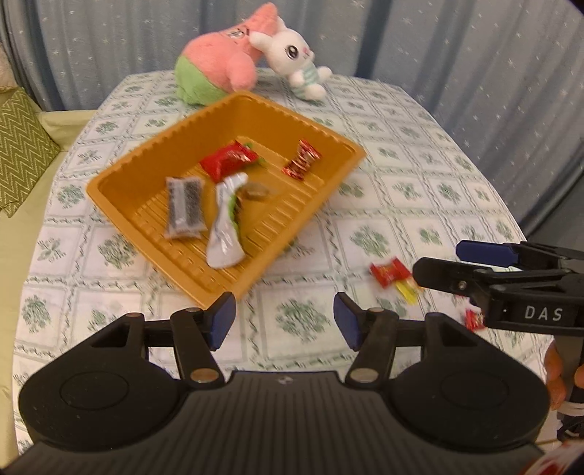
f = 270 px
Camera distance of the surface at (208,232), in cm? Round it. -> 30 centimeters.
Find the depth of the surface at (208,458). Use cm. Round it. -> 3 centimeters.
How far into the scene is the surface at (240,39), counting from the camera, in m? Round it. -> 0.41 meters.
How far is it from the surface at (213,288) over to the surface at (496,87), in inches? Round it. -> 40 inches.
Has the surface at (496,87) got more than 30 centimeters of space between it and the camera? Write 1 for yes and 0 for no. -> 1
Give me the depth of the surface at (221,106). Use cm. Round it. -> 35 centimeters.
